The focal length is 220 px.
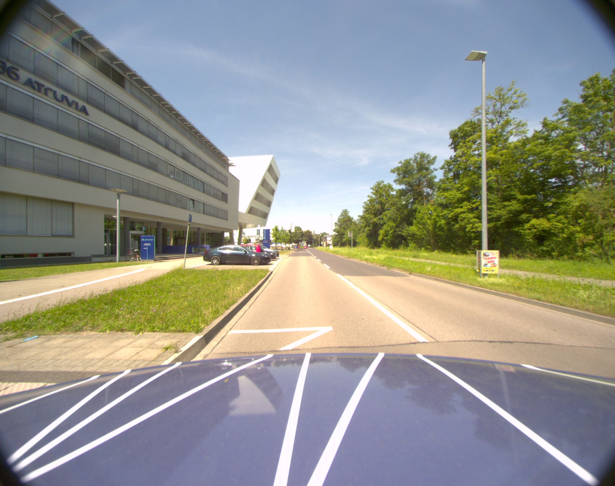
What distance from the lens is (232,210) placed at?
4380 cm

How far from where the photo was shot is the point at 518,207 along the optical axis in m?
19.2

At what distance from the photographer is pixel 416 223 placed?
37754 mm

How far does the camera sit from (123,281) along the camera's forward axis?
887cm

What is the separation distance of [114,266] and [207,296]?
12157 mm

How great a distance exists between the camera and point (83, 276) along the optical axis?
9.94 meters

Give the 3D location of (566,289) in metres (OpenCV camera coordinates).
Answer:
(7.45, 1.28, 6.25)

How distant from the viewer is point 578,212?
1517 cm

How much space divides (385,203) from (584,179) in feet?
117

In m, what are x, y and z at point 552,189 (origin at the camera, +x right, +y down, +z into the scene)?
(18.76, -4.26, 16.63)

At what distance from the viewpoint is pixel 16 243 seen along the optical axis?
13909mm

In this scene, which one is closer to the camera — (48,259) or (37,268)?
(37,268)

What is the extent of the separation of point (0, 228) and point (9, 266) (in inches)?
93.1

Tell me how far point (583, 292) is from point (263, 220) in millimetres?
66182

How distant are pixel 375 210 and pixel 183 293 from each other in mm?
52518

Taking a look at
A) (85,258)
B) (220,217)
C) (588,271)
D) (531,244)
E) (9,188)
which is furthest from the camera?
(220,217)

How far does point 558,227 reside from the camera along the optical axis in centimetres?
1486

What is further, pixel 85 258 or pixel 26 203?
pixel 85 258

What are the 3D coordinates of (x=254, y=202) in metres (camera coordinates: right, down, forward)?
(-14.32, -11.41, 57.61)

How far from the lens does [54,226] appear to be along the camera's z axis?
619 inches

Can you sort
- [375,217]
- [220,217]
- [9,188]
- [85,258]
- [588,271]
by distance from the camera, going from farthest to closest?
[375,217]
[220,217]
[85,258]
[9,188]
[588,271]

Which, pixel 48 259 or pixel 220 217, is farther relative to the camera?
pixel 220 217

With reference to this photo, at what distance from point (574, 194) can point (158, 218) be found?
3781 cm
